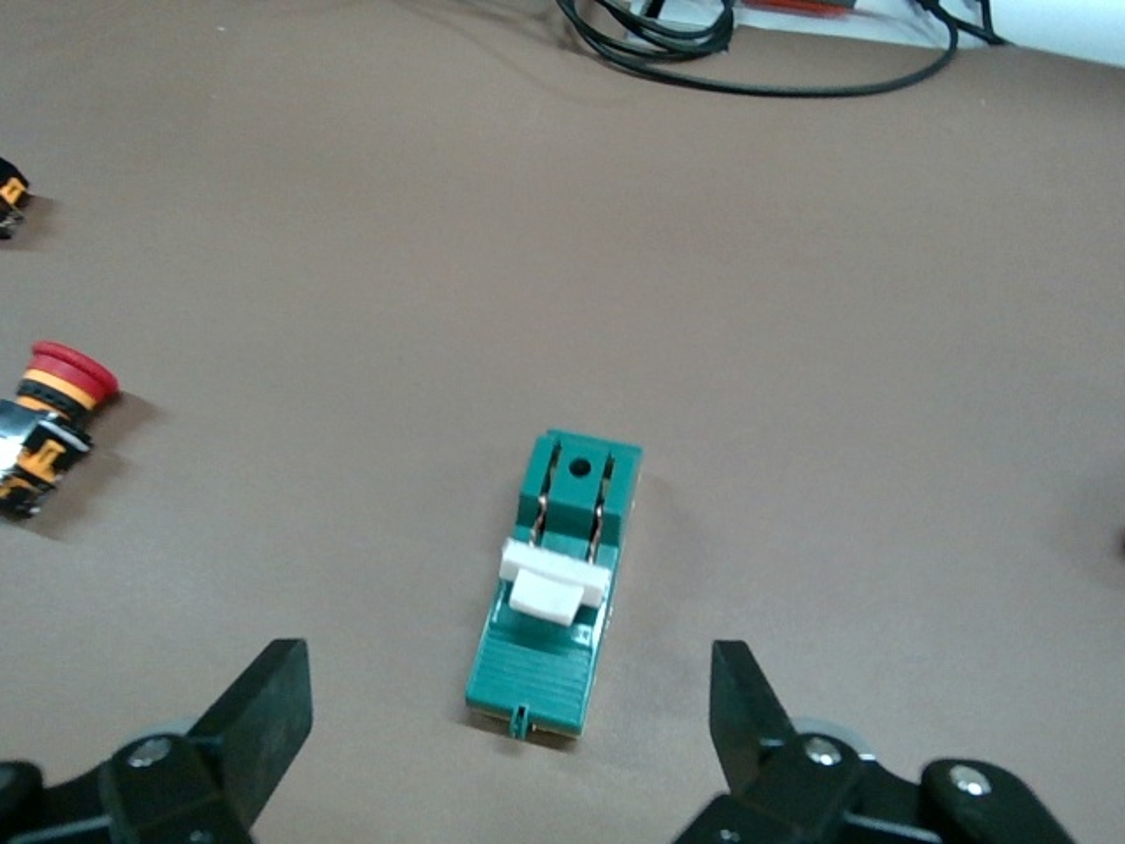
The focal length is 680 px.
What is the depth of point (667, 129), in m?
0.46
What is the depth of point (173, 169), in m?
0.44
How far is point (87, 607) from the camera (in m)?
0.29
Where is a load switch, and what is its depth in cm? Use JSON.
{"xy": [558, 588], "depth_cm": 23.4}
